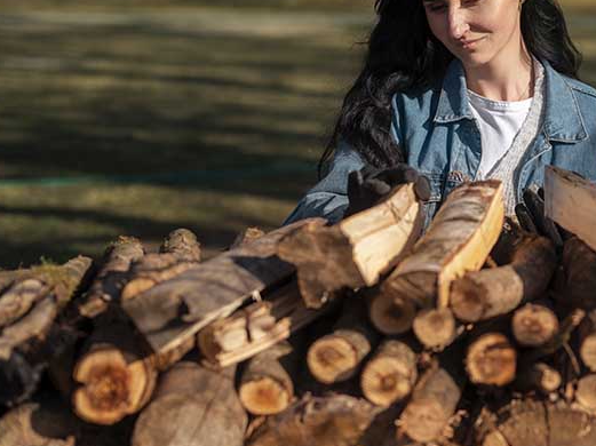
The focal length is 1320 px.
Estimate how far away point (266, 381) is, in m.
2.781
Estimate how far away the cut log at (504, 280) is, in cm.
279.1
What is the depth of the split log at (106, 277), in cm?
303.1
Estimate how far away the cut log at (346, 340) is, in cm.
275.4
